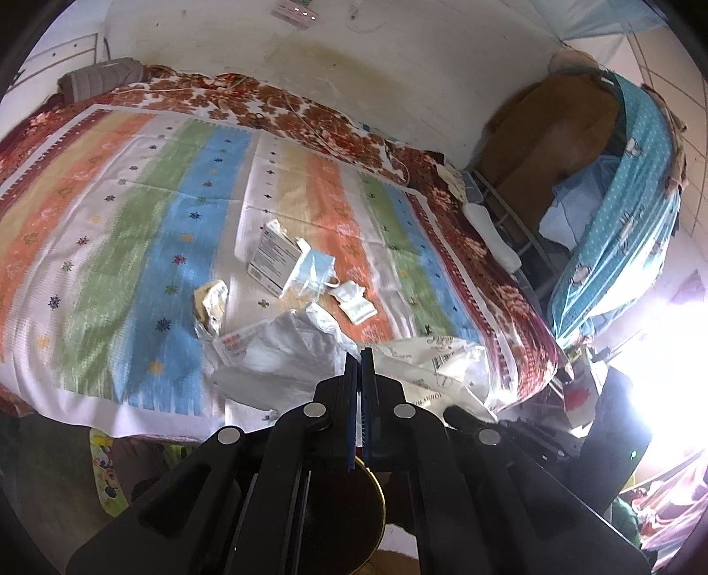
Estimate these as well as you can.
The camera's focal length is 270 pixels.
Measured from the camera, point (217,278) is 38.1 cm away.
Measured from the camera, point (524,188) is 106.2 cm away.
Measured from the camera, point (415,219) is 92.8 cm away.
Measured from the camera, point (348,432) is 7.4 cm away.
